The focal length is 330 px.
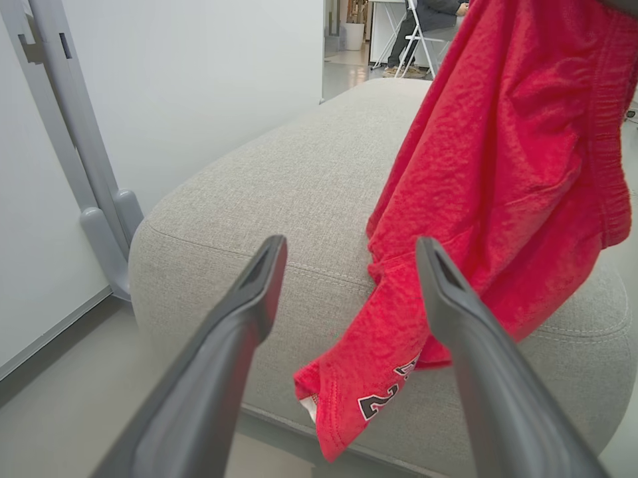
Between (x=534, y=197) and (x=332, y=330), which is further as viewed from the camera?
(x=332, y=330)

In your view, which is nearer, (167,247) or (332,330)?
(332,330)

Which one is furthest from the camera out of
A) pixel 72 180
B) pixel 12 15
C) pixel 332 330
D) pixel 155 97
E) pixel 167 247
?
pixel 155 97

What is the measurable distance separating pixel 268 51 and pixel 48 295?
31.62 inches

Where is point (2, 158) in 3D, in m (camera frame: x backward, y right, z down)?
(-0.465, -0.439, -0.113)

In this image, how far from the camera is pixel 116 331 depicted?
1.972ft

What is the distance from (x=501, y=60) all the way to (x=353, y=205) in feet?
0.64

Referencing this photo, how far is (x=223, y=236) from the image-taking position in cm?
33.0

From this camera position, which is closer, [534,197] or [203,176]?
[534,197]

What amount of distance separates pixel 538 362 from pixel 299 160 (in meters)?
0.35

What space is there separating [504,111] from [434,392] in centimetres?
23.5

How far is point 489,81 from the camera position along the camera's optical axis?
0.19 m

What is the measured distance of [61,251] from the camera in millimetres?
564

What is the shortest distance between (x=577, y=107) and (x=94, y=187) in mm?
676

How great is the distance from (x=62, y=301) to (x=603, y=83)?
0.76 meters

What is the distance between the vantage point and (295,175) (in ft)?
1.34

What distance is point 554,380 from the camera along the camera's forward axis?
0.25 meters

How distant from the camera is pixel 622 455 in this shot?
0.42 m

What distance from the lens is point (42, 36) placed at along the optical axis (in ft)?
1.57

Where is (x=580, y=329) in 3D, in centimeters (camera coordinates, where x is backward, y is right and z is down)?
(-25.1, 22.0, 7.6)

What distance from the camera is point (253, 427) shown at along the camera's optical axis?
0.45 meters

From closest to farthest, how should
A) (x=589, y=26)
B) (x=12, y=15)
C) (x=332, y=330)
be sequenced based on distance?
(x=589, y=26) → (x=332, y=330) → (x=12, y=15)

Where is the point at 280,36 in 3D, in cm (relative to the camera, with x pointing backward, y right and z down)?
(-98.2, -11.1, -59.4)
